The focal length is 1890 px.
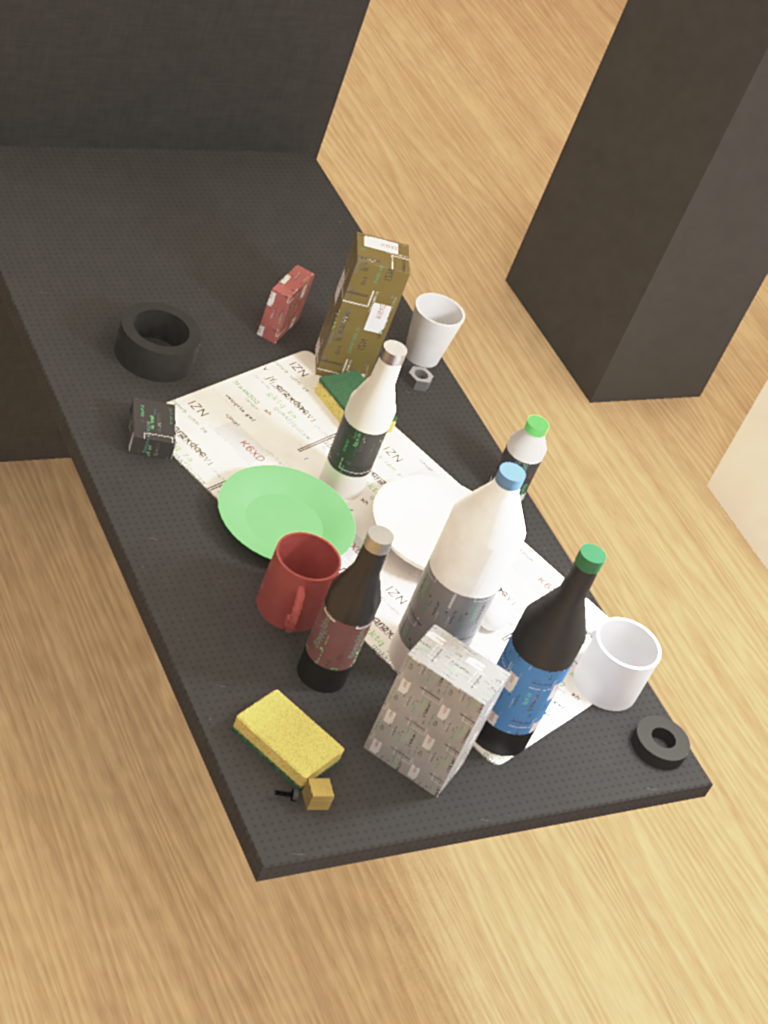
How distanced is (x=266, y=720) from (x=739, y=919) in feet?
4.046

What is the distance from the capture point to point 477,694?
6.638 feet

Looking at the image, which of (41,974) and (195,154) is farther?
(195,154)

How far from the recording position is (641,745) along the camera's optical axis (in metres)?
2.257

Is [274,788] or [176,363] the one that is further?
[176,363]

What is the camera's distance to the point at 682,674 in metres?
3.397

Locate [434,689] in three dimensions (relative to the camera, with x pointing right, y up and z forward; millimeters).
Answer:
(55, -192, 2040)

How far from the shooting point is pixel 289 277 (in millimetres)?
2613

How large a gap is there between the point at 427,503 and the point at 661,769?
1.534 ft

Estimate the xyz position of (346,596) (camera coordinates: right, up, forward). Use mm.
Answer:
(-41, -93, 2087)

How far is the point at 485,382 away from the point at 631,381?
0.312 meters

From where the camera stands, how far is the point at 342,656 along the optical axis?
7.022ft

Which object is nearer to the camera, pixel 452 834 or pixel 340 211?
pixel 452 834

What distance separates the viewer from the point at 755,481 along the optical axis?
370.2cm

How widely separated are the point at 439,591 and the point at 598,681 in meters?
0.265

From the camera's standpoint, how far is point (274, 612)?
222.4 centimetres

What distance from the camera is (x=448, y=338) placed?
2666 mm
